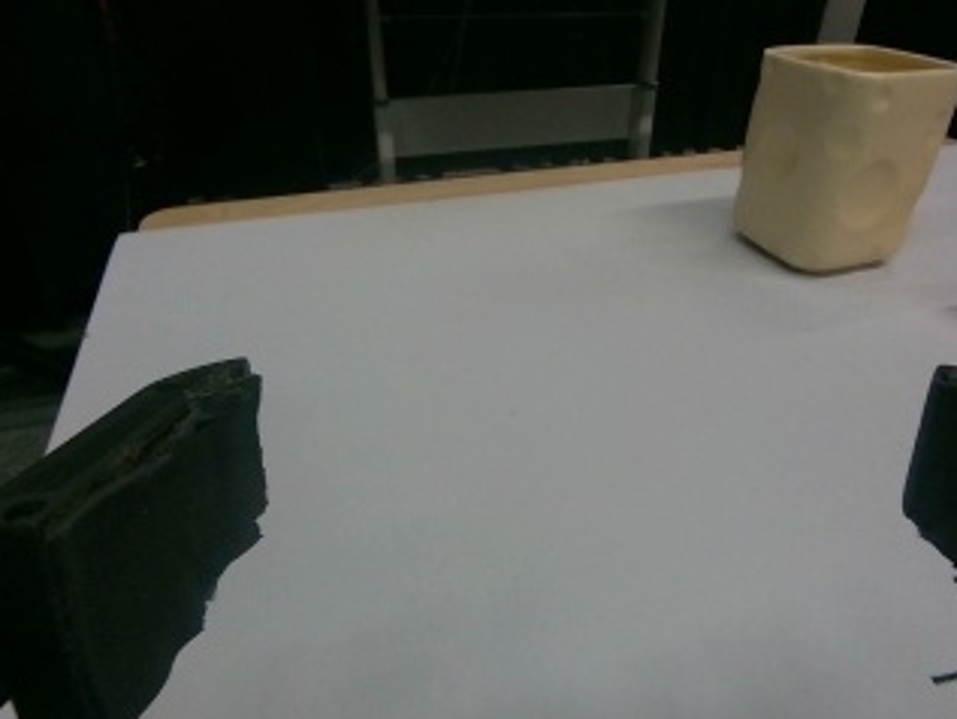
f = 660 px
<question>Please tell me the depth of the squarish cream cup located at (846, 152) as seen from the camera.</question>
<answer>~0.334 metres</answer>
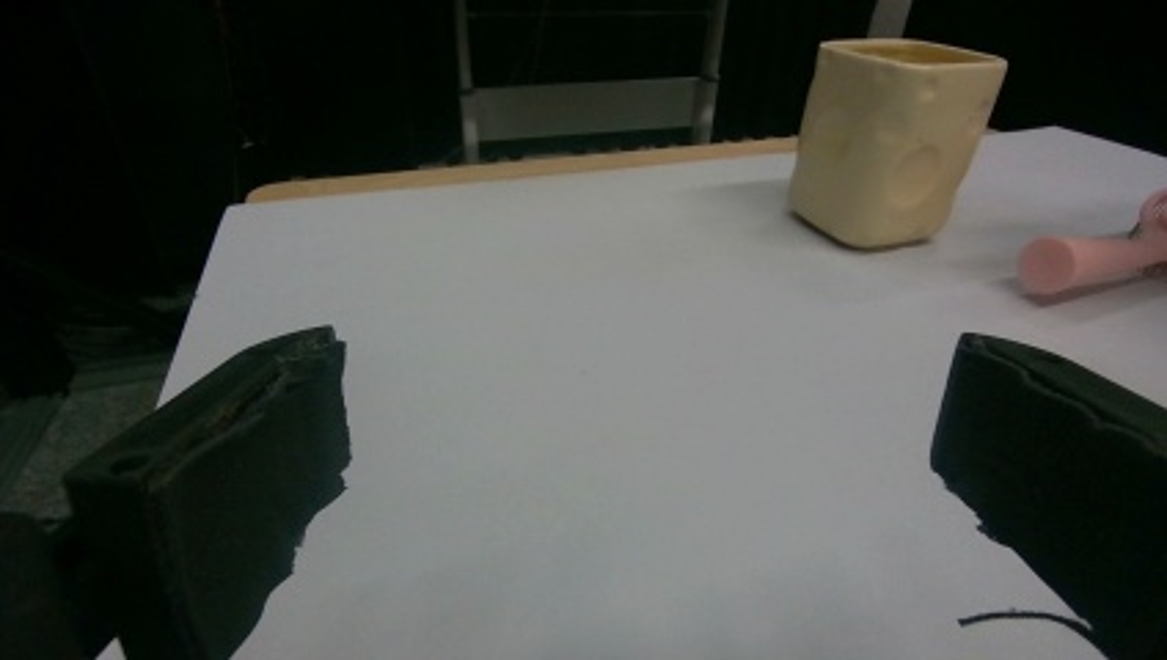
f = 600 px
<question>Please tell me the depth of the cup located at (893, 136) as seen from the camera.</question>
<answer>~0.330 metres</answer>
